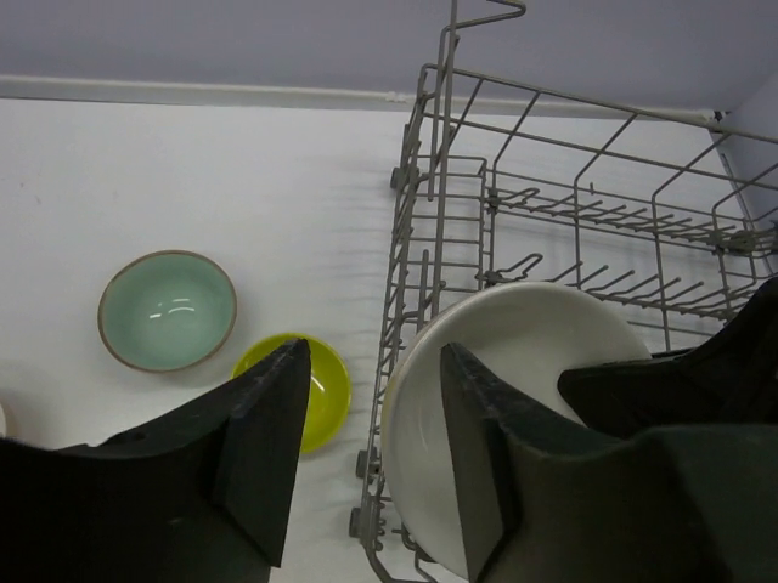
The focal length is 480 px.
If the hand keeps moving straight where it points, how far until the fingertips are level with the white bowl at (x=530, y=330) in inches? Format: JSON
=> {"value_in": 1.4}
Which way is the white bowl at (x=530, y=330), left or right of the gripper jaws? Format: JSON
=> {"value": "right"}
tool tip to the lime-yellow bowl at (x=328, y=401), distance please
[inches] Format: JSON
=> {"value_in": 13.4}
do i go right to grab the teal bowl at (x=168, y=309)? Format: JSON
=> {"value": false}
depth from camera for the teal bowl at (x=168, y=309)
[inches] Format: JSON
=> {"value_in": 18.6}
